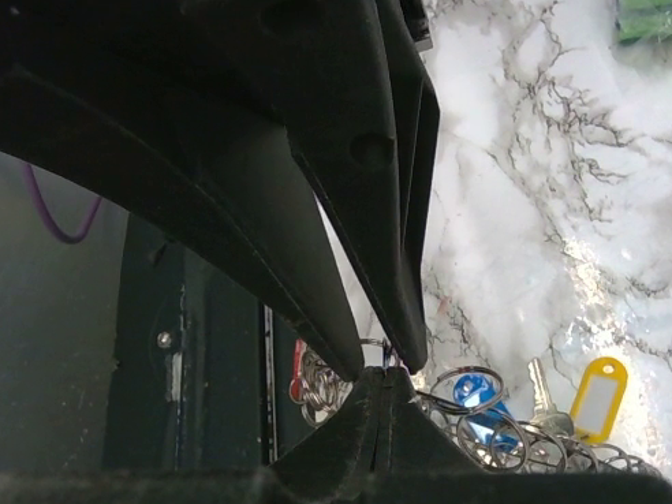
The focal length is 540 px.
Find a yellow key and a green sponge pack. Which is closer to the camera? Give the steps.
Yellow key: at (603, 384), depth ≈ 28.3 cm
Green sponge pack: at (660, 8), depth ≈ 33.0 cm
Comparison: 28.3 < 33.0
Closer to the camera: yellow key
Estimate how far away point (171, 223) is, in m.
0.107
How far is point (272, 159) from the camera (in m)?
0.124
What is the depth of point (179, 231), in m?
0.109
